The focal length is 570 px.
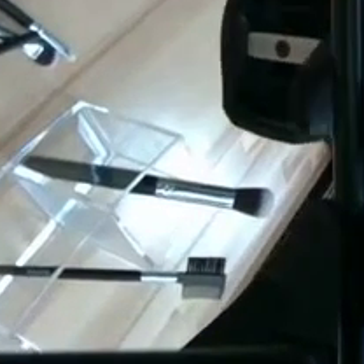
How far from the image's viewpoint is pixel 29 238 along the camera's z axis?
14.45 inches

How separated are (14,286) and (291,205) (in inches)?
14.32

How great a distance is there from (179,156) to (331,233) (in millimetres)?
371

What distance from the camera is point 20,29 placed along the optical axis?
0.311 meters

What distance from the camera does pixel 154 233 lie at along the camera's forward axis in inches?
18.22

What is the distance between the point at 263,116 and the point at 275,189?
41.4cm

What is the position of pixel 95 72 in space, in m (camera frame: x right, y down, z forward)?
(-0.051, -0.067, 0.361)

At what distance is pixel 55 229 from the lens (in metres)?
0.380

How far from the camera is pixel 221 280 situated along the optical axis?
0.339 m

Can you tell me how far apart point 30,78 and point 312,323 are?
29.1 cm

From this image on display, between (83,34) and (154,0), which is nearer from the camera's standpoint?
(83,34)

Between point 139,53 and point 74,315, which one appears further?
point 74,315

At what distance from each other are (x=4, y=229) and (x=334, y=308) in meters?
0.306

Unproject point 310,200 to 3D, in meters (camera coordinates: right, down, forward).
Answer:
(0.159, 0.023, 0.692)

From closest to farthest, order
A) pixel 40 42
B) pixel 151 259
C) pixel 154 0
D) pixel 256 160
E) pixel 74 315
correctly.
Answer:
pixel 40 42 < pixel 154 0 < pixel 74 315 < pixel 151 259 < pixel 256 160

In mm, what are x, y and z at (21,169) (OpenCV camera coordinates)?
(-85, -8, 340)

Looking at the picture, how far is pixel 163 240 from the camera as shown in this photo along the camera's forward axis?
1.563 ft

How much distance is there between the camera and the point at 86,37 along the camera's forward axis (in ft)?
1.138

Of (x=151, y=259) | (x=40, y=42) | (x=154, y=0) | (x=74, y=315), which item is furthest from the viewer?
(x=151, y=259)

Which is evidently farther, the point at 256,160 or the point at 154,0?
the point at 256,160

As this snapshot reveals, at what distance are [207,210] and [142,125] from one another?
13.9cm

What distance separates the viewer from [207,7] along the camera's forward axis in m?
0.422

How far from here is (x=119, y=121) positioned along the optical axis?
390mm
